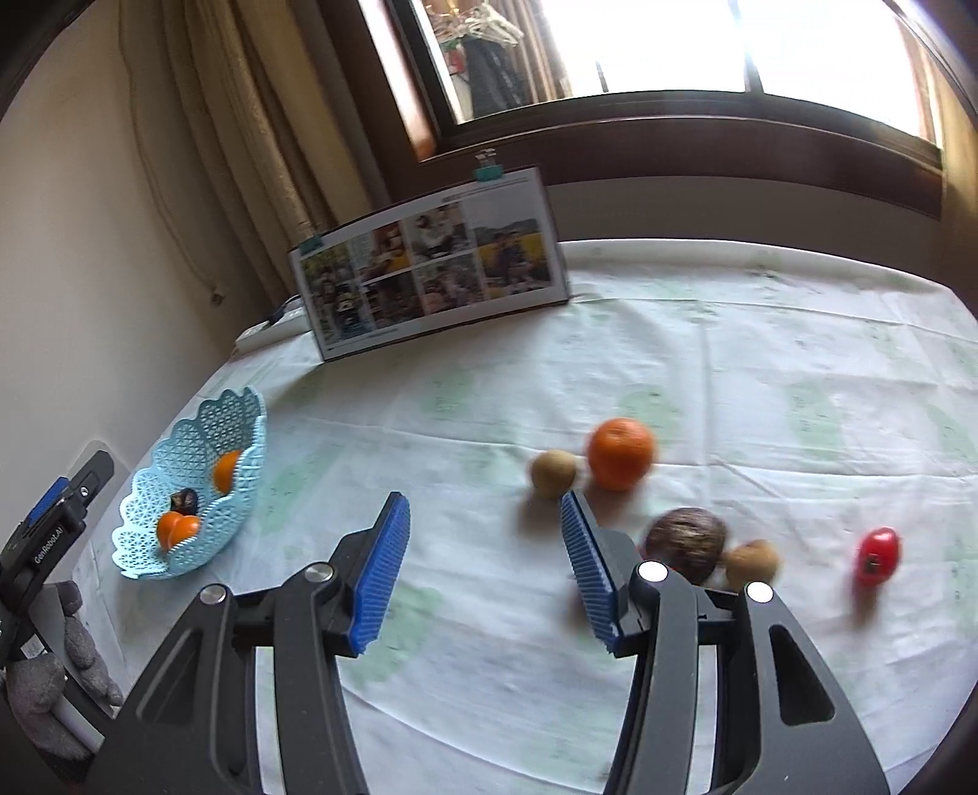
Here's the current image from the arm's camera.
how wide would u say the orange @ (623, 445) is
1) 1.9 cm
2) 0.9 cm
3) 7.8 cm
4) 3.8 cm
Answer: 4)
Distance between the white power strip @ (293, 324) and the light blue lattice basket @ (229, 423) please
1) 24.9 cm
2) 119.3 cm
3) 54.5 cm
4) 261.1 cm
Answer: 1)
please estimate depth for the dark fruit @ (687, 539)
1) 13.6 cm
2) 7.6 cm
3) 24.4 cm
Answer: 1)
